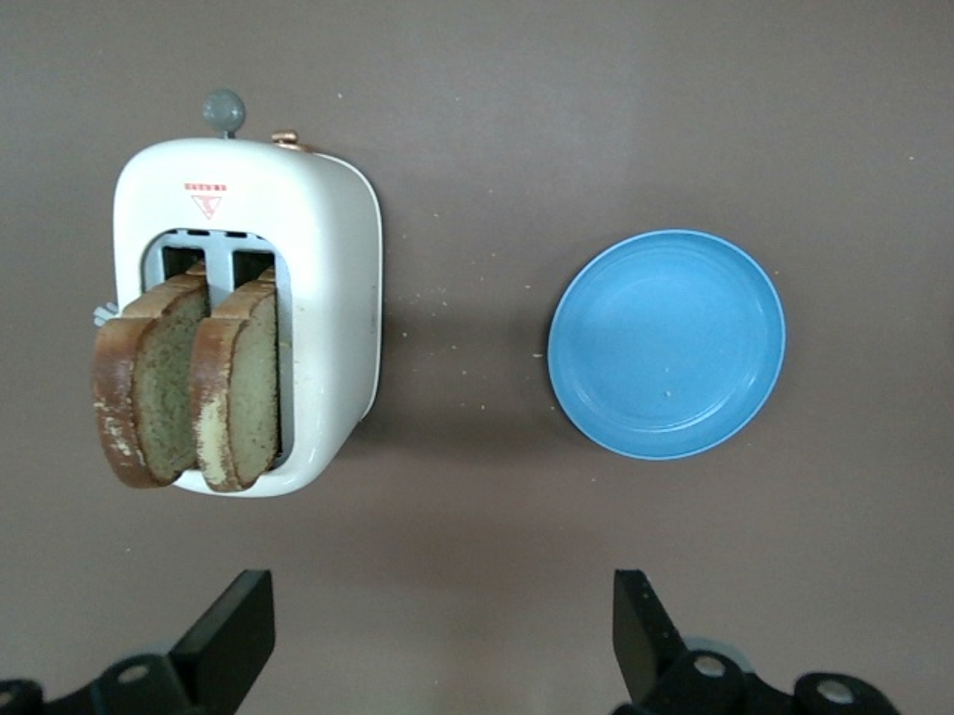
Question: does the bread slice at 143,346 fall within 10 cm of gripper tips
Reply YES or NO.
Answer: NO.

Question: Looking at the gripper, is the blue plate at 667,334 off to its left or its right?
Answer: To grasp the blue plate at 667,334, the jaws have to slide right.

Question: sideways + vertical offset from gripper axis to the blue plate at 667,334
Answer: The in-plane displacement from the gripper axis to the blue plate at 667,334 amounts to 17.0 cm to the right and 5.8 cm up.

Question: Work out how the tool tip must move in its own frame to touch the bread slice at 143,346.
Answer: The TCP reaches the bread slice at 143,346 after a tool-frame translation of 15.8 cm to the left, 6.0 cm up and 12.6 cm forward.

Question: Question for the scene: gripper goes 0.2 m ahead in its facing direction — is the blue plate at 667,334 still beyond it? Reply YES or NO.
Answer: YES.

